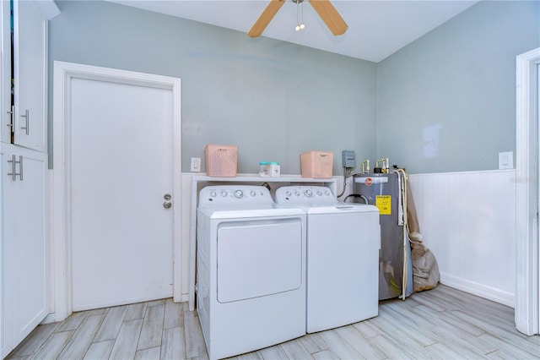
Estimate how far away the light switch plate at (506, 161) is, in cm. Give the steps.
Edge pixels: (505, 151), (505, 169)
Actual span ~ 13.9 cm
Span in the image = 169 - 151 = 18 px
Focal length ~ 240 px
Distance from the camera = focal length * actual span / span in the image = 240 * 13.9 / 18 = 185.3 cm
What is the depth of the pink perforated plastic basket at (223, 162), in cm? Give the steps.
Edge pixels: (205, 160), (237, 160)
Actual span ~ 27.4 cm
Span in the image = 237 - 205 = 32 px
Distance from the camera = focal length * actual span / span in the image = 240 * 27.4 / 32 = 205.5 cm
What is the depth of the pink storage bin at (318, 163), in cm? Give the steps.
Edge pixels: (300, 164), (333, 164)
Actual span ~ 32.6 cm
Span in the image = 333 - 300 = 33 px
Distance from the camera = focal length * actual span / span in the image = 240 * 32.6 / 33 = 237.1 cm
